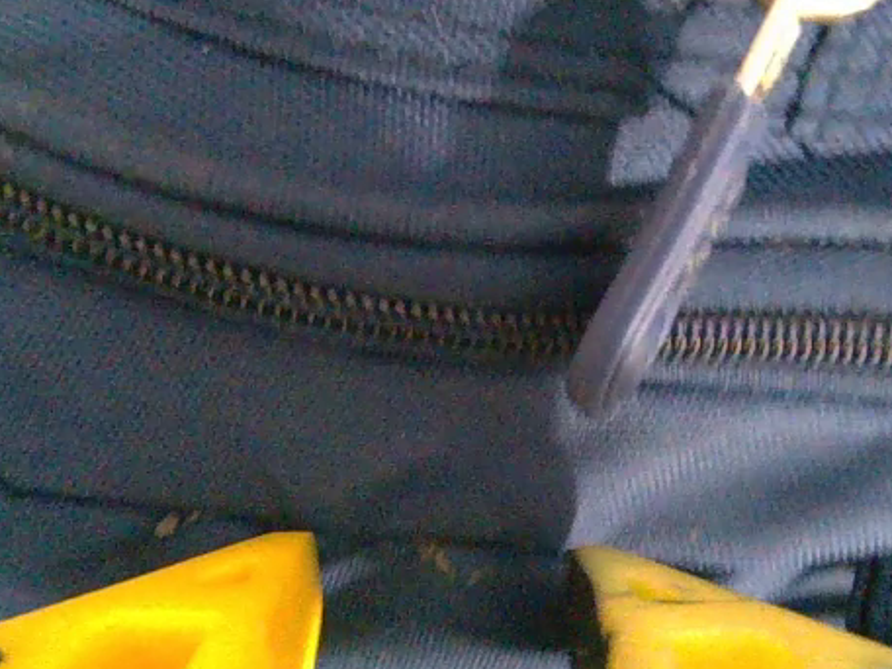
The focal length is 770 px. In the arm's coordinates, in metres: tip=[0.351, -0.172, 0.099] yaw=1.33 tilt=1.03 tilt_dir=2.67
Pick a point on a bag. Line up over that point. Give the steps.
Bag: at (243, 159)
Where the gripper would land: (400, 614)
Offset right in the image ~ -0.031 m
Offset up in the image ~ 0.045 m
Image right, in the arm's axes = (cos(yaw), sin(yaw)) = (cos(1.33), sin(1.33)) = (0.238, 0.971)
Image up, in the arm's axes = (-sin(yaw), cos(yaw)) = (-0.971, 0.238)
Move = offset right * image right + offset up * image up = -0.031 * (0.238, 0.971) + 0.045 * (-0.971, 0.238) = (-0.051, -0.019) m
New position = tip + move = (0.351, -0.172) + (-0.051, -0.019) = (0.300, -0.191) m
Distance to move = sqrt((-0.051)**2 + (-0.019)**2) = 0.054 m
Lined up already (within 0.02 m)? 0.054 >= 0.02, so no
